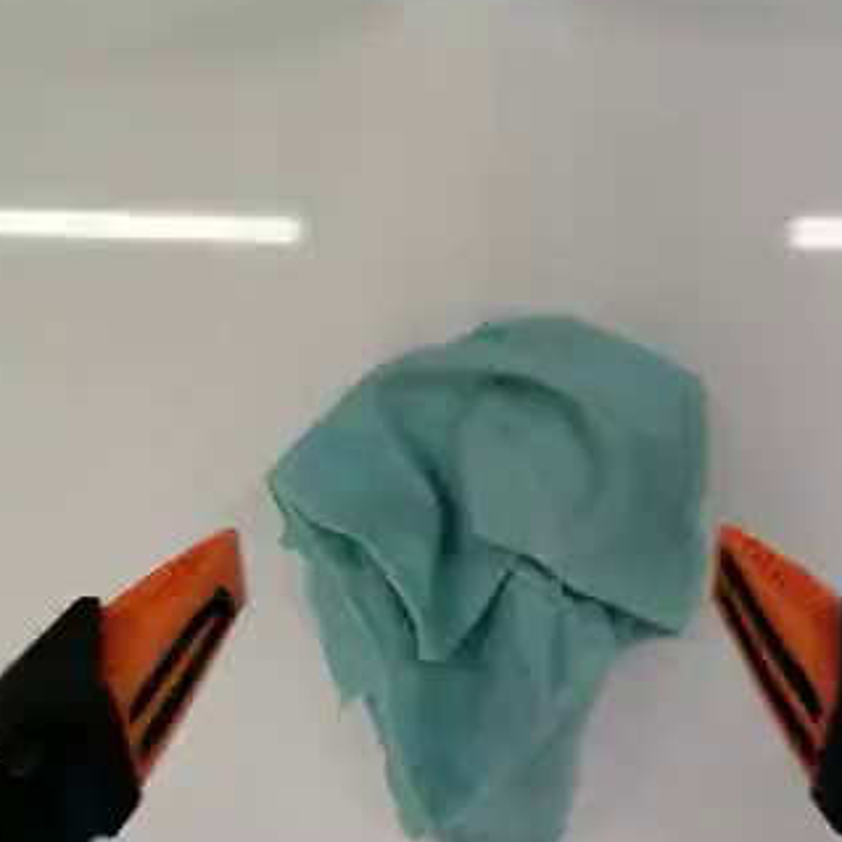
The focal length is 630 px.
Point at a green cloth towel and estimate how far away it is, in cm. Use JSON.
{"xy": [489, 510], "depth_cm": 25.9}
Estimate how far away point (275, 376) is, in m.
0.33
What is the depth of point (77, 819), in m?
0.10
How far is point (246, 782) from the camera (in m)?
0.31
